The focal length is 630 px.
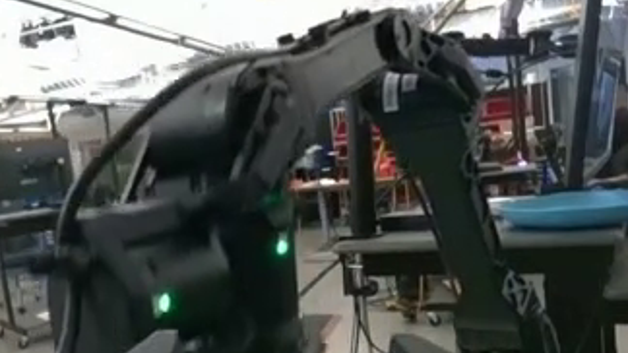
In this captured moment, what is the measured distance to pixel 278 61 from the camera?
0.33 metres

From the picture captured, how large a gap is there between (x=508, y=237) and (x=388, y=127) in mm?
549

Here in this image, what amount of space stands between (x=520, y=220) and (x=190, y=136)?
81.9 cm

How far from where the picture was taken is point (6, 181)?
427.8 centimetres

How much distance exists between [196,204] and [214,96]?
0.06 meters

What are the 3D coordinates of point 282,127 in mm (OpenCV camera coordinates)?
(-16, -22, 298)

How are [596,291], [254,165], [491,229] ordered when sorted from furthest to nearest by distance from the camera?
1. [596,291]
2. [491,229]
3. [254,165]

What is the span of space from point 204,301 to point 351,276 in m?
0.96

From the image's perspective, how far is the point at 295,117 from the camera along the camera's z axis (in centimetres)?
30.7

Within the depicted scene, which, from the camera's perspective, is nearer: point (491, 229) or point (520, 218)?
point (491, 229)

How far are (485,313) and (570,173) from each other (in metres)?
0.50

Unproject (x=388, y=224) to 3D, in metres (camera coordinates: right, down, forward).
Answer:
(0.137, 0.093, 1.220)

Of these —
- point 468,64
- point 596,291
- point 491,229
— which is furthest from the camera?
point 596,291

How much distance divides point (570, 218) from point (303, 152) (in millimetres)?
790

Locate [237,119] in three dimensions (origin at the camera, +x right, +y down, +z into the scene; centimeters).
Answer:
(-3.7, -2.6, 29.5)

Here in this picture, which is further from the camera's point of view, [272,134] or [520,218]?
[520,218]

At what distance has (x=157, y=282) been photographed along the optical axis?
244 mm

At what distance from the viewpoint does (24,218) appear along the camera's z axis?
13.692 feet

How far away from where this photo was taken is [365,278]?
1.19m

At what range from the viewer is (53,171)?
4.48 metres

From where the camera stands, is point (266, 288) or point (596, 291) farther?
point (596, 291)

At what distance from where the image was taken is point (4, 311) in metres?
4.65

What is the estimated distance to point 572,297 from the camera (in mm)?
989
